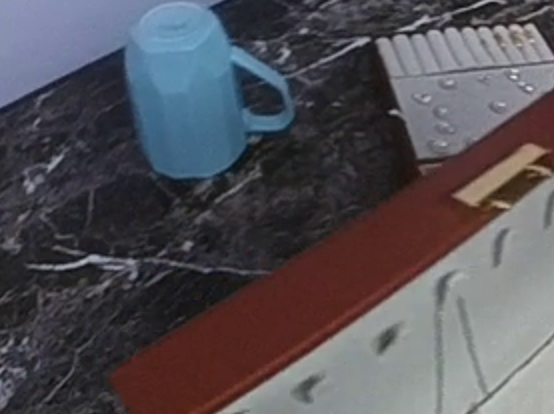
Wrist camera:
With the camera unmoved, the horizontal direction the pale blue mug must move in to be centred is right.
With the flat cream slotted tray located at [475, 85] as the reference, the pale blue mug lies to the left in the picture.
